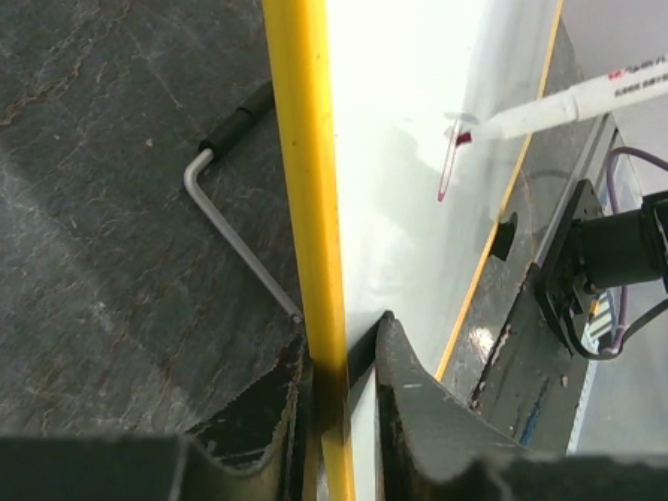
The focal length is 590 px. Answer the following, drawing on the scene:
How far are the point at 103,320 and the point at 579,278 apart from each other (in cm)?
41.1

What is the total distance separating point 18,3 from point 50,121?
1.53 inches

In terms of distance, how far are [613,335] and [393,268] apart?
1.514ft

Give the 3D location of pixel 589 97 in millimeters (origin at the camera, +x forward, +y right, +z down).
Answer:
(157, 70, -42)

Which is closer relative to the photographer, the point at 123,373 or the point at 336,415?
the point at 336,415

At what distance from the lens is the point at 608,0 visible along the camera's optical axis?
656mm

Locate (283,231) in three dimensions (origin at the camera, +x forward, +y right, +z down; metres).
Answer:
(0.260, -0.022, -0.009)

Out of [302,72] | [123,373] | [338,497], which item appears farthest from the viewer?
[123,373]

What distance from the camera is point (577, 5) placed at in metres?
0.671

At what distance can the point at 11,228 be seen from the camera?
0.176 metres

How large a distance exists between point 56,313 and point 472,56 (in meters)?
0.145

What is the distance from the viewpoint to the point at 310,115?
2.94 inches

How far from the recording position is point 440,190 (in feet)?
0.548

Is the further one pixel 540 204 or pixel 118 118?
pixel 540 204

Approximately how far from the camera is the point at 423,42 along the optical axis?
0.375 feet

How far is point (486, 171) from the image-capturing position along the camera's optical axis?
0.809ft

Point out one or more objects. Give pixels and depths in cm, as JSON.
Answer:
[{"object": "marker", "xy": [614, 85], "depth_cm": 15.4}, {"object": "short pink stroke", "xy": [447, 168], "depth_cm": 16.8}]

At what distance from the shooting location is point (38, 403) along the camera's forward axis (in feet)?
0.564
